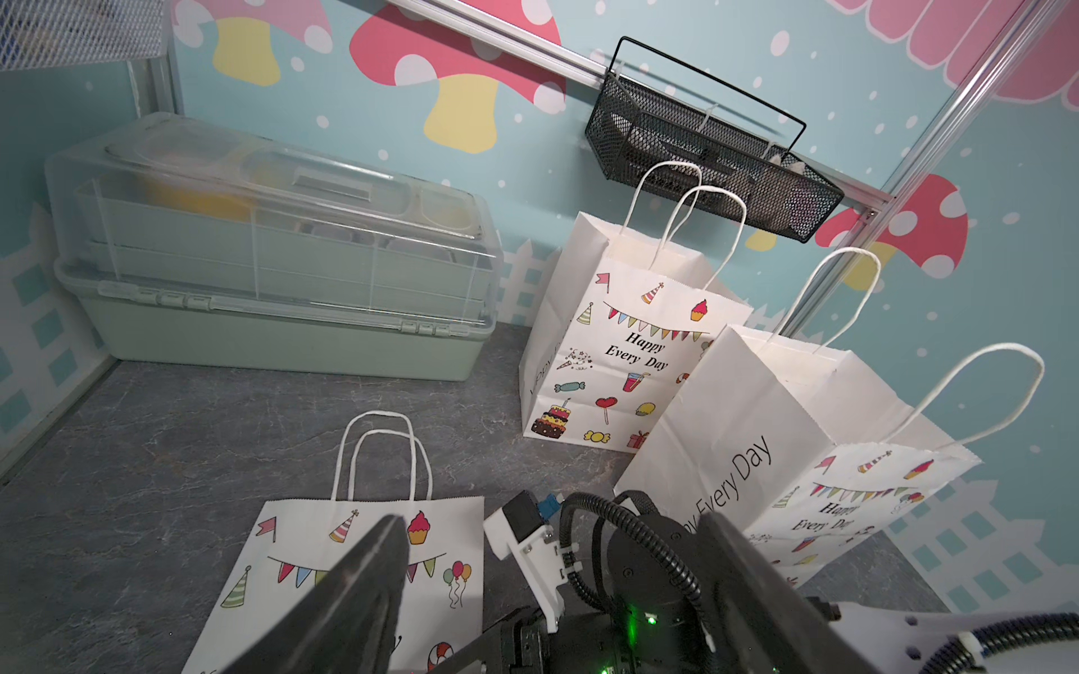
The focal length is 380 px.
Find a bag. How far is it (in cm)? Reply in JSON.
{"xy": [612, 354], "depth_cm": 46.8}
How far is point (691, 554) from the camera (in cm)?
7.8
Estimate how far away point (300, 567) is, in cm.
32.3
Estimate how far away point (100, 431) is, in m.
0.36
